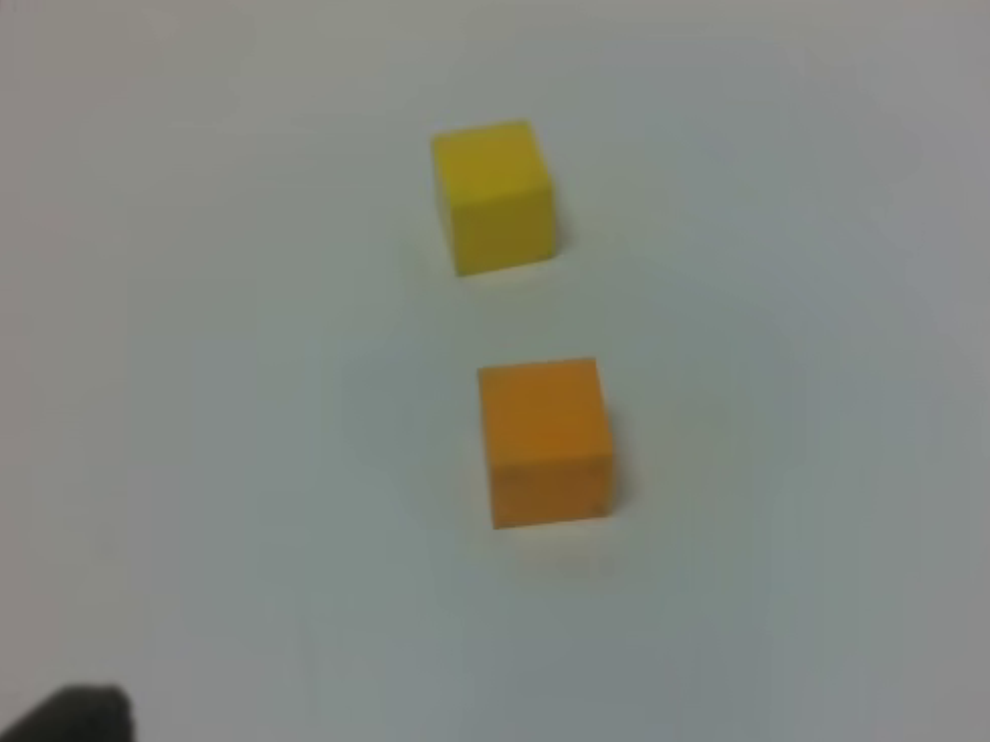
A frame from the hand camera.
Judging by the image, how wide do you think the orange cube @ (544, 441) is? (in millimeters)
Probably around 40 mm.
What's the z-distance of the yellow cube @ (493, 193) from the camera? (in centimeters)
46 cm from the camera.
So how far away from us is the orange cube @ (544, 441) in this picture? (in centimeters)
Its depth is about 39 cm.
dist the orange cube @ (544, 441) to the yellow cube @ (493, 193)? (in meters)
Around 0.12 m.
